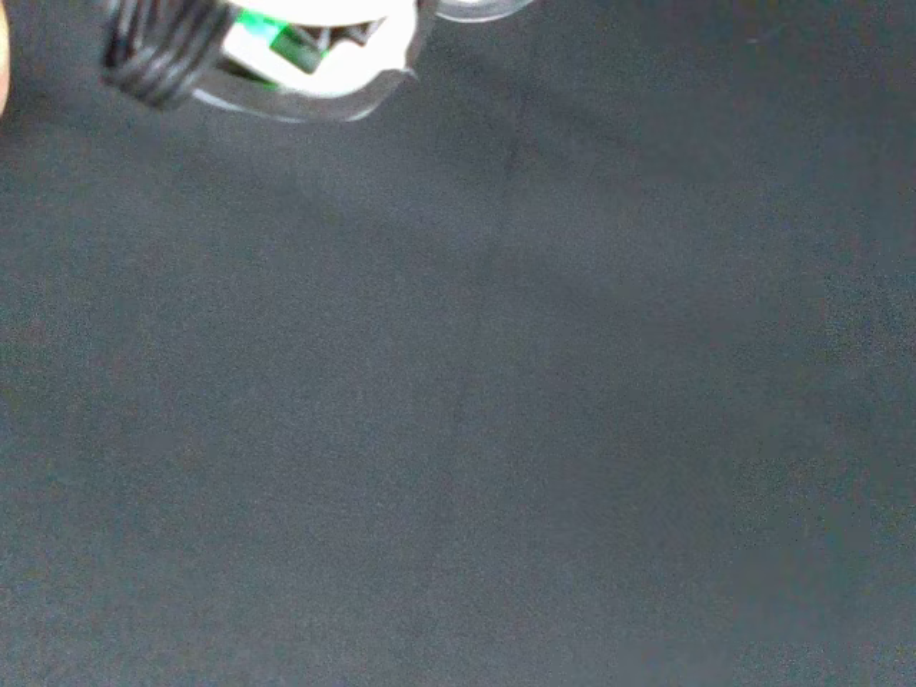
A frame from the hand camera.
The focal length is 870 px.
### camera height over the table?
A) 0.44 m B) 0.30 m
B) 0.30 m

